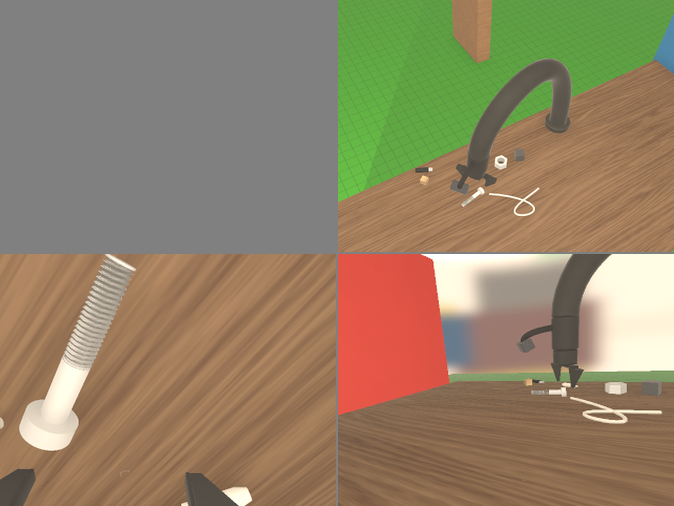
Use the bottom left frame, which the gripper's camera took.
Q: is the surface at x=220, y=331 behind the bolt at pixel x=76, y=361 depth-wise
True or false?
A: true
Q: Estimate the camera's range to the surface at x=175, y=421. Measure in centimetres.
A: Its depth is about 13.8 centimetres.
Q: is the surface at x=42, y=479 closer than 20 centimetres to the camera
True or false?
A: true
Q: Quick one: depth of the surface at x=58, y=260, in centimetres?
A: 10.0 centimetres.
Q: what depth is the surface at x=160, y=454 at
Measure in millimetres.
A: Its depth is about 146 millimetres.
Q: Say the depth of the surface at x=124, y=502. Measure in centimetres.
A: It's 15.8 centimetres away.
